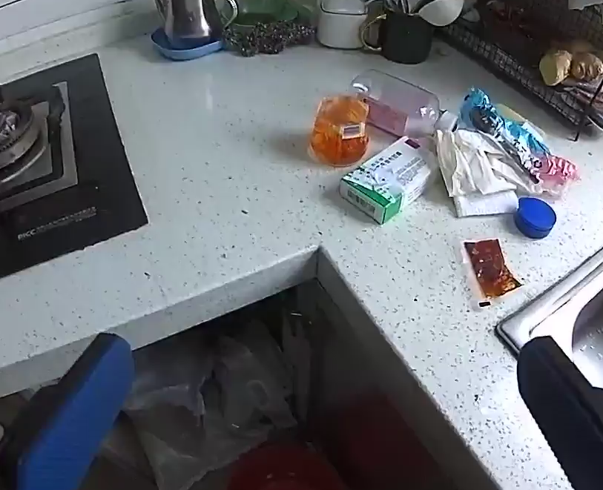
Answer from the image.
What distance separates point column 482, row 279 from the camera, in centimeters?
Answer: 38.4 centimeters
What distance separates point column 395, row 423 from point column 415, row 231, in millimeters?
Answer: 198 millimeters
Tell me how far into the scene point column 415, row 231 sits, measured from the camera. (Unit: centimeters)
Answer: 42.5 centimeters
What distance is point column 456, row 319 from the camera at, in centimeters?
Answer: 36.1 centimeters
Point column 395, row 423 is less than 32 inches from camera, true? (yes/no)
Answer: yes
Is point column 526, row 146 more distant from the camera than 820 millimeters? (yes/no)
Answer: no
